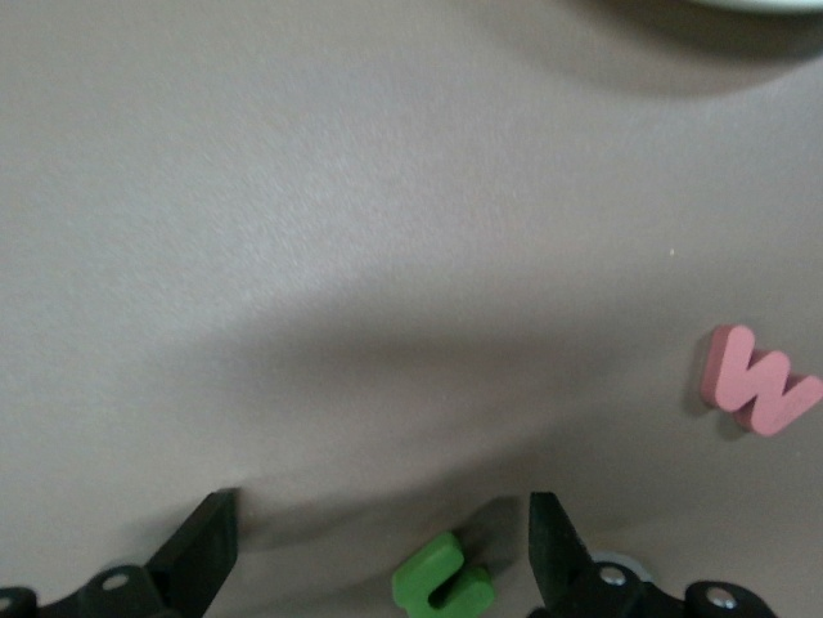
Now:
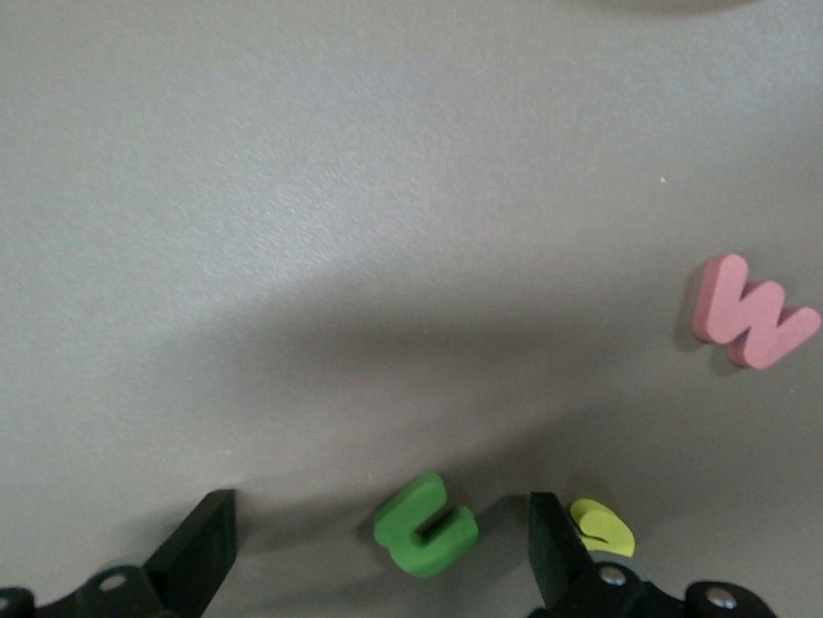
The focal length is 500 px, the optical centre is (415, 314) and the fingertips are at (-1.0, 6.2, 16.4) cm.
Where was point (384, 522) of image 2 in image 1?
[403, 583]
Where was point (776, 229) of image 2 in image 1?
[781, 300]
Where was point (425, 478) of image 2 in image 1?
[442, 540]
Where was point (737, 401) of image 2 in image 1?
[744, 464]
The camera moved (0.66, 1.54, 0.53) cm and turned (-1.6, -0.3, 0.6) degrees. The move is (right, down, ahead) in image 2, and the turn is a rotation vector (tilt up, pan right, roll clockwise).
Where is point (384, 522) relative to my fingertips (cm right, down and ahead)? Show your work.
Match in image 1: (403, 583)
Lens distortion: small
With the camera's turn undone = (403, 583) rotated by (1.6, 0.3, -0.6) degrees = (408, 565)
Shift in y = 565 - 522 = 43 px
Pixels from centre = 565 - 314 = 251 px
Depth = (focal length * move down - pixels from centre * move ahead) / shift = (500 * 1.54 - 251 * 0.53) / 43 = (770 - 133.03) / 43 = 636.97 / 43 = 14.8 cm
Right of the camera = (x - centre x) * depth / focal length = (384 - 415) * 14.8 / 500 = -0.9 cm
Down from the camera = (y - centre y) * depth / focal length = (522 - 314) * 14.8 / 500 = 6.2 cm
From the fingertips = (right, down, depth) - fingertips = (-0.9, 6.2, 14.8) - (-1.0, 6.2, 16.4) = (0.1, 0.0, -1.6) cm
Between the fingers? yes
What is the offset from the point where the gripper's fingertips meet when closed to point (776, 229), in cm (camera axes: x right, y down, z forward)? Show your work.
Match in image 1: (781, 300)
Lens distortion: small
With the camera's turn undone = (781, 300) rotated by (1.6, 0.3, -0.6) degrees = (785, 282)
Shift in y = 282 - 229 = 53 px
Pixels from centre = 282 - 314 = -32 px
Depth = (focal length * move down - pixels from centre * move ahead) / shift = (500 * 1.54 - (-32) * 0.53) / 53 = (770 - (-16.96)) / 53 = 786.96 / 53 = 14.8 cm
Right of the camera = (x - centre x) * depth / focal length = (776 - 415) * 14.8 / 500 = 10.7 cm
Down from the camera = (y - centre y) * depth / focal length = (229 - 314) * 14.8 / 500 = -2.5 cm
From the fingertips = (right, down, depth) - fingertips = (10.7, -2.5, 14.8) - (-1.0, 6.2, 16.4) = (11.7, -8.7, -1.6) cm
Between the fingers? no
